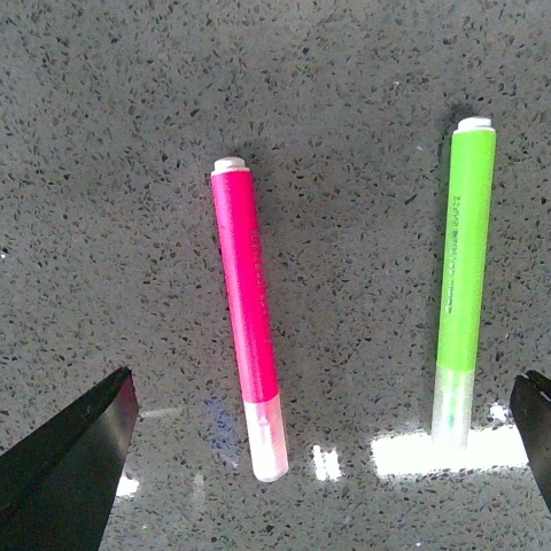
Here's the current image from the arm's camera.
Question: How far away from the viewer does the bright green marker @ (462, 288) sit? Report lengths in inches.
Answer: Roughly 6.8 inches.

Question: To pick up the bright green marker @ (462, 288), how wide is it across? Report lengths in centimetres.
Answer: Roughly 1.5 centimetres.

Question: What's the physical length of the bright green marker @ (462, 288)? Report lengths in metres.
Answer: Roughly 0.130 metres.

